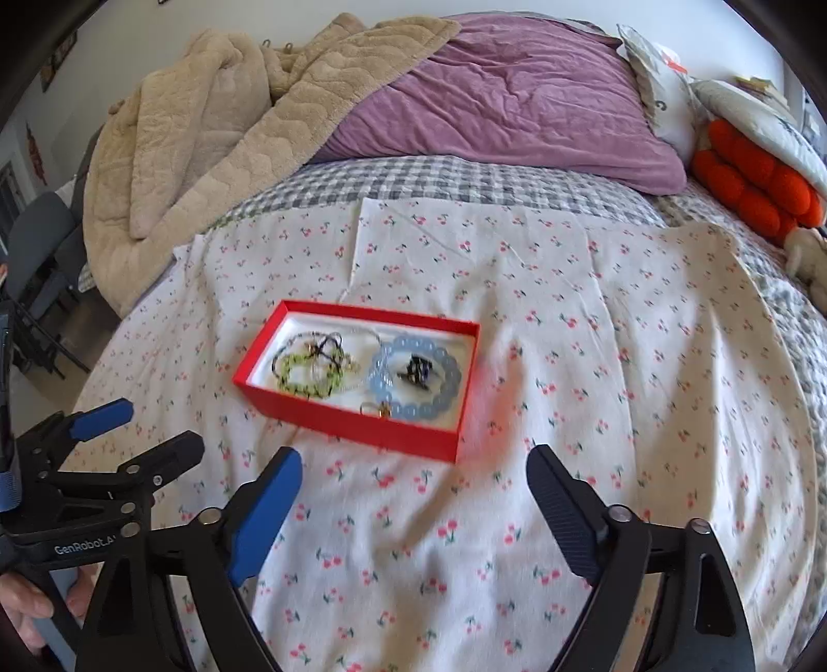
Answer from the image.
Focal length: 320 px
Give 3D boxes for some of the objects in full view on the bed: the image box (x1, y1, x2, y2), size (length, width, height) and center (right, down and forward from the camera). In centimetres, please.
red jewelry box: [233, 301, 480, 462], [19.2, 10.5, 4.2], [-5.2, 2.7, 24.8] cm

